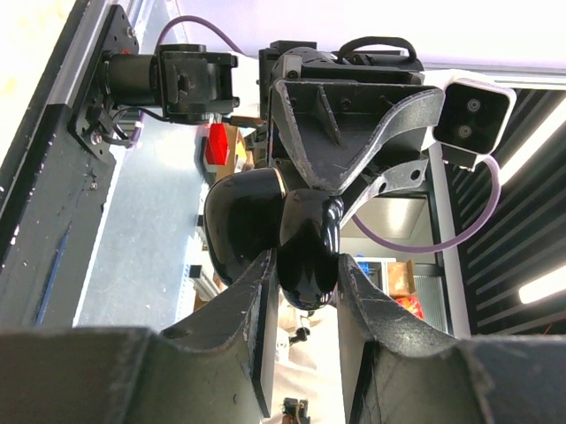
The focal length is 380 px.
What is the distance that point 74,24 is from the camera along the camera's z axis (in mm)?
417

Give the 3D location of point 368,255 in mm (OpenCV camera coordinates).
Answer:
(990, 505, 4367)

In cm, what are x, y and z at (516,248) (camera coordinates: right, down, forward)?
(203.3, 31.9, 318.1)

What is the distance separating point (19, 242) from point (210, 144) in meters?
0.64

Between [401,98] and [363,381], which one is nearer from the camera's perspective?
[363,381]

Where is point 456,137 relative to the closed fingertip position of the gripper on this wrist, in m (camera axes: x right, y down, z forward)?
(0.110, -0.071, 0.106)

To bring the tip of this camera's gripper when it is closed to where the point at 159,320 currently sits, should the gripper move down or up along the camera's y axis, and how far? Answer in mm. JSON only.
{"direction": "down", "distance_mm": 169}

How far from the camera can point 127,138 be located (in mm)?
519

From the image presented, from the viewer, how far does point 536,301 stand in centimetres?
289.1

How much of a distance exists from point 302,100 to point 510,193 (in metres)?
3.73

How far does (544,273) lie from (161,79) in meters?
3.29

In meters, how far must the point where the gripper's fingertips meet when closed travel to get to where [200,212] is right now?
0.81

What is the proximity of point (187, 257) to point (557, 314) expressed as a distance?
3.03m

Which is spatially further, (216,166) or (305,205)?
(216,166)

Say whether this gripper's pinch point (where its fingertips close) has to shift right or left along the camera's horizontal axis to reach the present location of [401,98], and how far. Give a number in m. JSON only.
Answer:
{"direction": "right", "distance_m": 0.059}

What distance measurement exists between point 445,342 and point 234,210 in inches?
3.58

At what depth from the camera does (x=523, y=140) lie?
315.6cm

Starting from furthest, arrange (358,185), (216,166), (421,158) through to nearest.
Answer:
(216,166)
(421,158)
(358,185)

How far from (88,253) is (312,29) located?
58.1cm

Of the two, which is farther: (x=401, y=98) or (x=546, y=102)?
(x=546, y=102)

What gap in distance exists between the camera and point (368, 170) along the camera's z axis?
0.699ft

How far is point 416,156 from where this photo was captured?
242 millimetres

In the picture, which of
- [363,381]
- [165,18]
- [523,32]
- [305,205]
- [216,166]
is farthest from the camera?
[216,166]

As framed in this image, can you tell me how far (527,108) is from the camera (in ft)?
10.14

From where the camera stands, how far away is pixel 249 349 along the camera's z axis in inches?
3.15

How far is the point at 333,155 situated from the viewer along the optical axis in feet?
0.55

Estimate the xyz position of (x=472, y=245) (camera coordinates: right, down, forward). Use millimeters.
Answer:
(2041, 356, 3977)
